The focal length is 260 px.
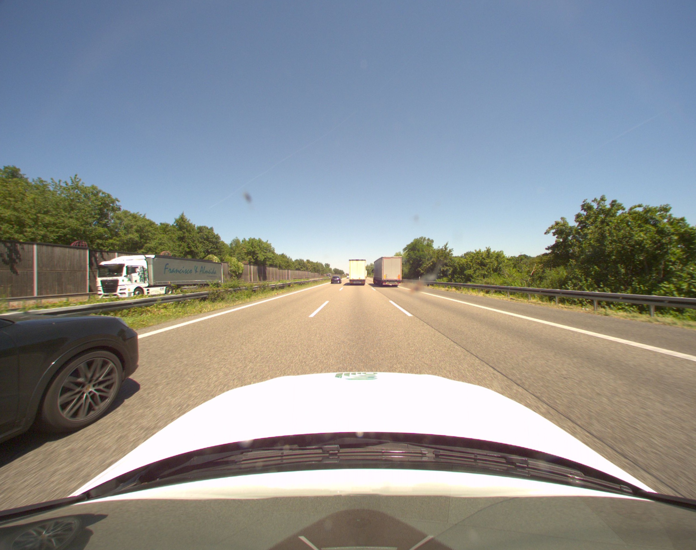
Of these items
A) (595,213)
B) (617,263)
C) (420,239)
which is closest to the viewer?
(617,263)

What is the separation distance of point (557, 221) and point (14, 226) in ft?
148

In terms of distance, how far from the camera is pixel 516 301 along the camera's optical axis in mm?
14249

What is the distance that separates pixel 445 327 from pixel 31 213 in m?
36.1

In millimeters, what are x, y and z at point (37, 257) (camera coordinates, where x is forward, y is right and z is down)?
(23155, -28057, -1401)

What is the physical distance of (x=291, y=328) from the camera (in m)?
7.51

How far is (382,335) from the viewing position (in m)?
6.48

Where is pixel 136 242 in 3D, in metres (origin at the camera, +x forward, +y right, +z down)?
(35.32, -29.33, -4.14)

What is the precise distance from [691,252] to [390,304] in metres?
11.8

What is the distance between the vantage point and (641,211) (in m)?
15.6

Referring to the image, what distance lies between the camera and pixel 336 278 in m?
47.4

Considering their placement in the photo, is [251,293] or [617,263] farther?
[251,293]

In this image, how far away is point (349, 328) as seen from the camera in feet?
24.8

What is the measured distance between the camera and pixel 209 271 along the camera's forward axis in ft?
117

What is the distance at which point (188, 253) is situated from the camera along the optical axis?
50765mm

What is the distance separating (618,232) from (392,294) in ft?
43.9

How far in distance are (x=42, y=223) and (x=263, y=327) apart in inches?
1369

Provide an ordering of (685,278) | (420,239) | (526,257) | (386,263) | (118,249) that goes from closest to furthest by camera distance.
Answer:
(685,278) → (526,257) → (386,263) → (118,249) → (420,239)

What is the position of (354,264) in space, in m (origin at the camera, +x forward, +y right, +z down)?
(38.97, 0.29, -1.33)

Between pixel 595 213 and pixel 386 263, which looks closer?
pixel 595 213

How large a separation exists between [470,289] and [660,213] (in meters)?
11.7

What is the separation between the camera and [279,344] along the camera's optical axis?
5.83m

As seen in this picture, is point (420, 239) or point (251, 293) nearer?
point (251, 293)
